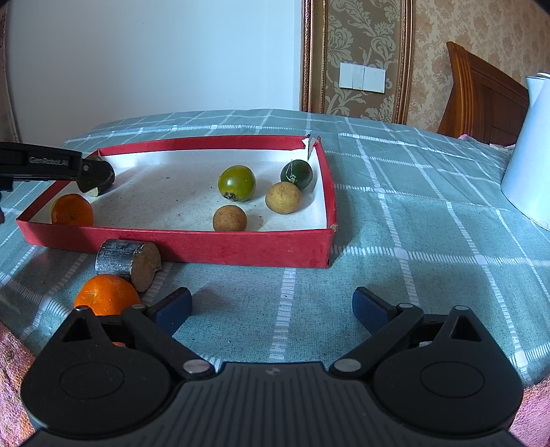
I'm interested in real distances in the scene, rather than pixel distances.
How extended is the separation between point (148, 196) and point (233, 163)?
11.3 cm

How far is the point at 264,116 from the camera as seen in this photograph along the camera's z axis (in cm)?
52.7

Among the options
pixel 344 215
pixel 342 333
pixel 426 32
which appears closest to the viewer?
pixel 342 333

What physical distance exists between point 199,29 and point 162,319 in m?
0.907

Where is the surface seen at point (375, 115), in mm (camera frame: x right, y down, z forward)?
(368, -407, 804)

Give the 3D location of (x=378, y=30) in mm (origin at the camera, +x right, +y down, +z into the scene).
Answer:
(356, -664, 617)

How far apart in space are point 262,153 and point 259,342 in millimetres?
240

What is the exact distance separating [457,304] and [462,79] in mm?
1027

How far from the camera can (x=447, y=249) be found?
0.193 metres

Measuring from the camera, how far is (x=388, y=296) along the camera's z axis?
0.516ft

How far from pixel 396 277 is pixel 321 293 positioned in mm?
59

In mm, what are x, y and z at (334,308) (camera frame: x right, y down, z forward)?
(39, 49, 152)

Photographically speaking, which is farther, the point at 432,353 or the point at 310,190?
the point at 310,190

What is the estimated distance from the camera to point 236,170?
0.231 metres

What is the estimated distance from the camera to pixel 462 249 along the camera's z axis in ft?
0.633

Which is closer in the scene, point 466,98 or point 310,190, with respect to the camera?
point 310,190

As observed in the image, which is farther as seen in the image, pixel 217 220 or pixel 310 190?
pixel 310 190

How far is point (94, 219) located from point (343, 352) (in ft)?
0.840

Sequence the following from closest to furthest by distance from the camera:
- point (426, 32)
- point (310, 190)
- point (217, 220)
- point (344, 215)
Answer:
point (217, 220)
point (344, 215)
point (310, 190)
point (426, 32)

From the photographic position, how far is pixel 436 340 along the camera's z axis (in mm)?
61

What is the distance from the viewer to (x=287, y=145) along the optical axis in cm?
31.0

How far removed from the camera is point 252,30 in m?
0.665

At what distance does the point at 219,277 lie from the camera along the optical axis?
0.563ft
